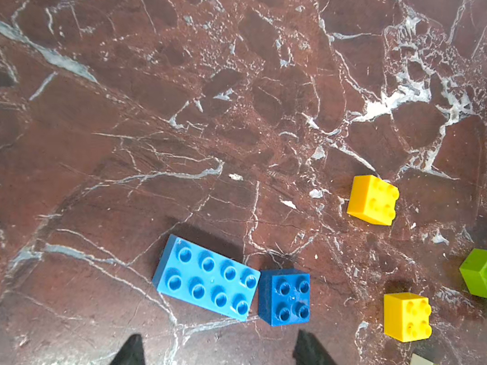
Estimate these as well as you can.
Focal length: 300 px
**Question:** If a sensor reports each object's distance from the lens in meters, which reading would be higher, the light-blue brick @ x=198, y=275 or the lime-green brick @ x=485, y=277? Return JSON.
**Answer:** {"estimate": "the lime-green brick"}

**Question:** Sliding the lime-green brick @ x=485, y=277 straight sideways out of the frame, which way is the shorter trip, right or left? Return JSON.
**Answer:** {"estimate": "right"}

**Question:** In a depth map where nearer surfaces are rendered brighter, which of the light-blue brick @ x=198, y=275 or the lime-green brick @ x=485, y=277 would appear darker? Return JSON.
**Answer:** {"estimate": "the lime-green brick"}

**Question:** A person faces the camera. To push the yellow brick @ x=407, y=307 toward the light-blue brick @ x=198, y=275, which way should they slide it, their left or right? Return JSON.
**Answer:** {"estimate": "right"}

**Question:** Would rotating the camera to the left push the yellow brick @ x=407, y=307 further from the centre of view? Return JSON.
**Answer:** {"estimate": "yes"}

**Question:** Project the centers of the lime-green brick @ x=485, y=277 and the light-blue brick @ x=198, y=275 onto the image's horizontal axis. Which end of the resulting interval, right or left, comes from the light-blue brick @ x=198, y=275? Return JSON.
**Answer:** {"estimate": "left"}

